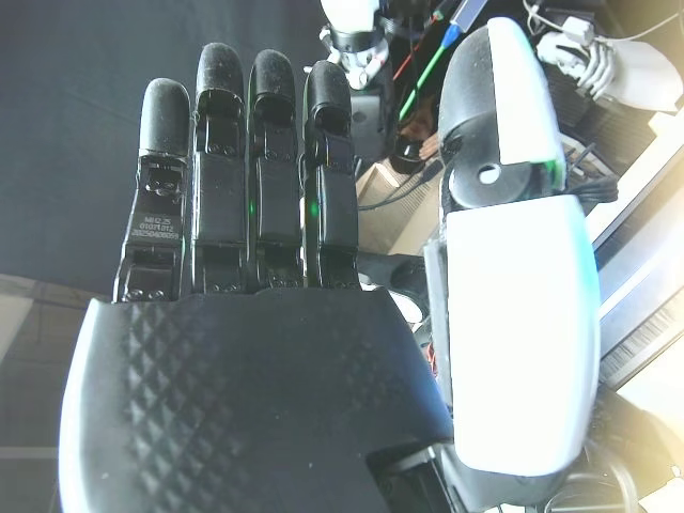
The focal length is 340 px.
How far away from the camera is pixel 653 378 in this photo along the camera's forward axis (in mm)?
321

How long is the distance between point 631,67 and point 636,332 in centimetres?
78.7

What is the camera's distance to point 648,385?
0.323 m

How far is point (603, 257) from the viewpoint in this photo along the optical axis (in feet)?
1.246

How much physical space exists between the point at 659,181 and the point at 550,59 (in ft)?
2.344

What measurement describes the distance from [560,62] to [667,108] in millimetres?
271

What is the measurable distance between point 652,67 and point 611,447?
863mm

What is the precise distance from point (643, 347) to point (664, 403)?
5.5 centimetres

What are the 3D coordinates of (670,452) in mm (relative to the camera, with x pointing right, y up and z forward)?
(306, -166, 297)

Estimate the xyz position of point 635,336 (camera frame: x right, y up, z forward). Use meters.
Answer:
(0.304, -0.063, 0.340)

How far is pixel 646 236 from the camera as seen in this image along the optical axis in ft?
1.146

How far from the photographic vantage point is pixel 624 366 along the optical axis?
34.2 centimetres

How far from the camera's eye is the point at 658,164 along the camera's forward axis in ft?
1.169

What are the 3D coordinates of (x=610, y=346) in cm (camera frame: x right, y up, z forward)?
(28.8, -7.7, 35.6)

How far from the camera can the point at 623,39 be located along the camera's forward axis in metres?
0.712

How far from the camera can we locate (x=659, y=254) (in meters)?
0.337

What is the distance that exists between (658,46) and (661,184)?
604mm

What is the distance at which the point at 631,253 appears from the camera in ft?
1.174
